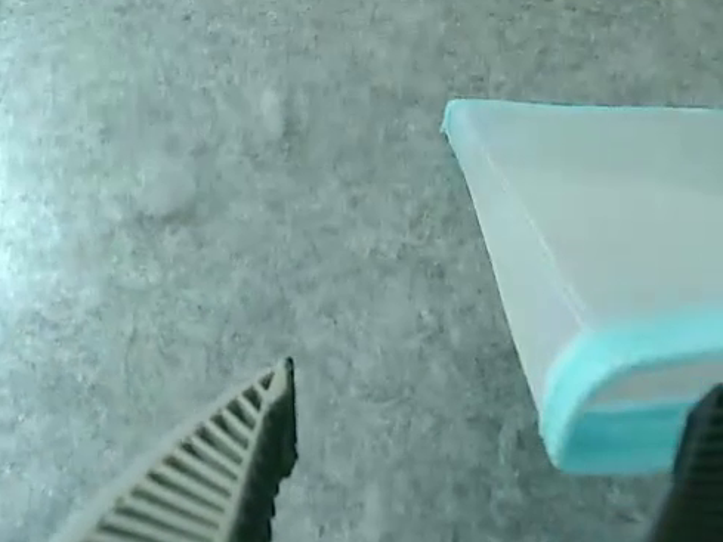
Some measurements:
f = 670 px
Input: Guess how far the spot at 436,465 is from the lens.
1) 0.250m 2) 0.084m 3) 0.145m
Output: 1
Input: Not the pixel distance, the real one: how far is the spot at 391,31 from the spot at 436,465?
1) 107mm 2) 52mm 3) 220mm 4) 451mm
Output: 3
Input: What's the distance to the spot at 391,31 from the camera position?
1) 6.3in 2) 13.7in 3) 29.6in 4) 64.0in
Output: 2
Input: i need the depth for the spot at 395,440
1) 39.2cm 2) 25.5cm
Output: 2
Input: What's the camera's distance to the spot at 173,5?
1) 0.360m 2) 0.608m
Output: 1
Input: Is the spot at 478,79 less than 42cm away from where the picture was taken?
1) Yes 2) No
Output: 1
